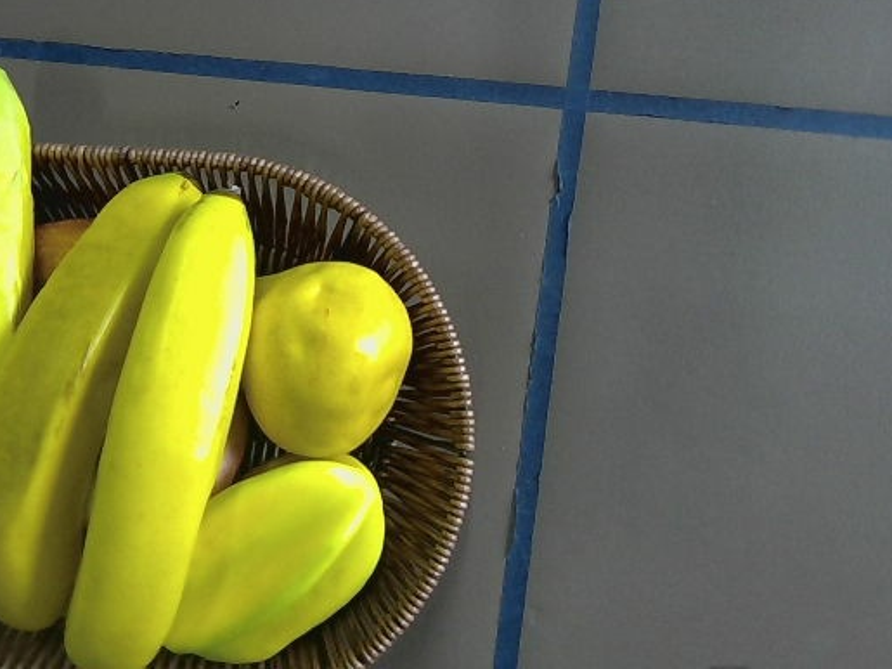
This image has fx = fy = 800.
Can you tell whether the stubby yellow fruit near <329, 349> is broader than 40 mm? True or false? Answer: true
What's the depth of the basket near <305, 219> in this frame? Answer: The basket near <305, 219> sits about 34.9 cm away.
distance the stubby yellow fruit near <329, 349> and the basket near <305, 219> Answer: Somewhere around 7.9 cm.
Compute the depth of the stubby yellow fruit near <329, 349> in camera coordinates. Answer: It's about 28.9 cm away.
